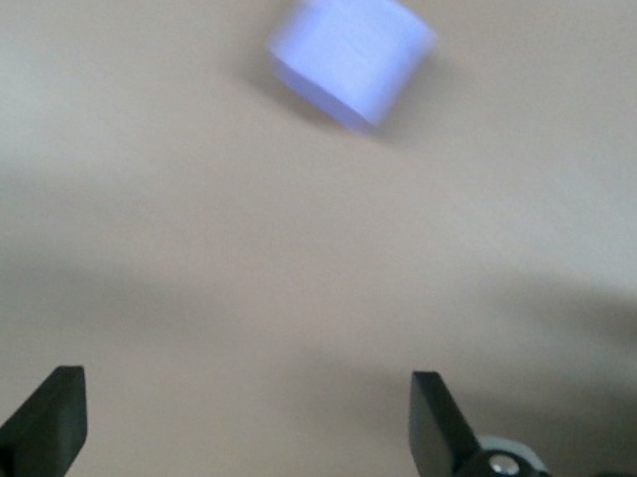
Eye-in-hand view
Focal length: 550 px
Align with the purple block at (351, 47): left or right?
right

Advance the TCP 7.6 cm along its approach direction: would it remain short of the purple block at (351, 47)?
yes

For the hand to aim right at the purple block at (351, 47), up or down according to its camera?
up

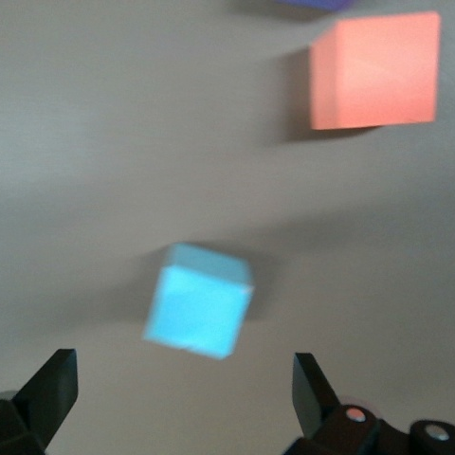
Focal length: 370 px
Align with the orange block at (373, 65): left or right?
right

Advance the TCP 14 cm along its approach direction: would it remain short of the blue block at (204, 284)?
no

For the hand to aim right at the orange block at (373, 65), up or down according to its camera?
up

